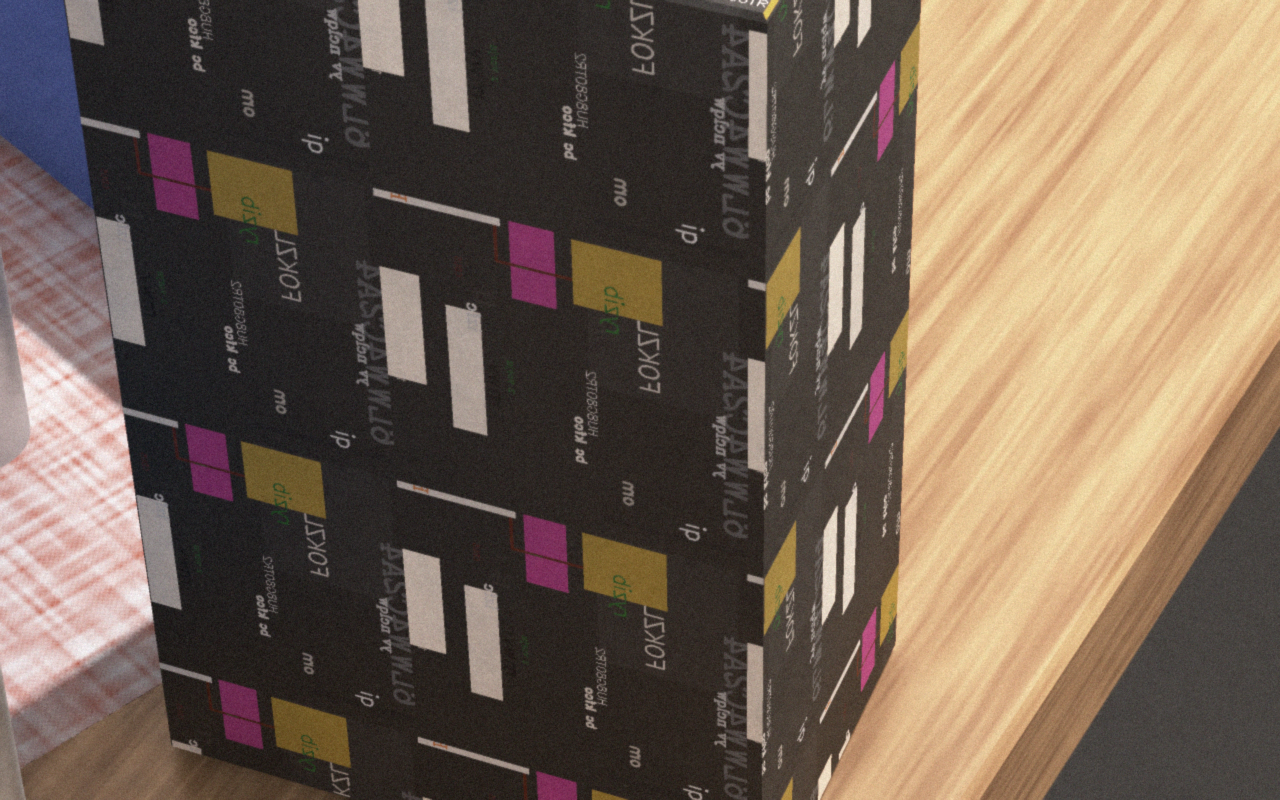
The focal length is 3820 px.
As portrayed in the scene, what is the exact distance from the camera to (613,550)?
525 millimetres

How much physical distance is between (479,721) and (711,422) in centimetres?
8.0

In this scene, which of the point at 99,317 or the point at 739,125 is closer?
the point at 739,125

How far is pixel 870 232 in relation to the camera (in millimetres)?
526

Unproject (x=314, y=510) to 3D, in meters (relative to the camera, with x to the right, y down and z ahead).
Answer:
(-0.046, 0.016, 0.543)

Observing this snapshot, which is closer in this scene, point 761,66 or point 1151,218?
point 761,66

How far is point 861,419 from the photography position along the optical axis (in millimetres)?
548

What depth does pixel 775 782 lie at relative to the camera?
0.55m

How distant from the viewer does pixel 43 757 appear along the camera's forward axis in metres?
0.59

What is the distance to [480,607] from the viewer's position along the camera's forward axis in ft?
1.78

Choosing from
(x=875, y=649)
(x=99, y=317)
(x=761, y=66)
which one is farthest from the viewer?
(x=99, y=317)

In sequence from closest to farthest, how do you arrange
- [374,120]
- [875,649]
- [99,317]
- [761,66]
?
[761,66]
[374,120]
[875,649]
[99,317]

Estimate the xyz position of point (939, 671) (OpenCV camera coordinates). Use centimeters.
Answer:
(4.7, 4.3, 60.3)

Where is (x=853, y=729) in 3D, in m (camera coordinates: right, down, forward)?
(0.033, 0.051, 0.592)

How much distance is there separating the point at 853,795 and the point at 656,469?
0.307ft

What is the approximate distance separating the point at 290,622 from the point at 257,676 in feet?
0.05

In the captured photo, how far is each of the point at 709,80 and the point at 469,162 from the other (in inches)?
1.56

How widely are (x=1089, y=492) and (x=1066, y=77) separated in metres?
0.11

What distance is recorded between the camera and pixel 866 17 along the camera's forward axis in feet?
1.63

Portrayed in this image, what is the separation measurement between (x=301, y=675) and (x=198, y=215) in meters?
0.09

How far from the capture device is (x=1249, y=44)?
724 millimetres

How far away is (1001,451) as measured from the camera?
641 mm

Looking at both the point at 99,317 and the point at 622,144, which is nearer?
the point at 622,144
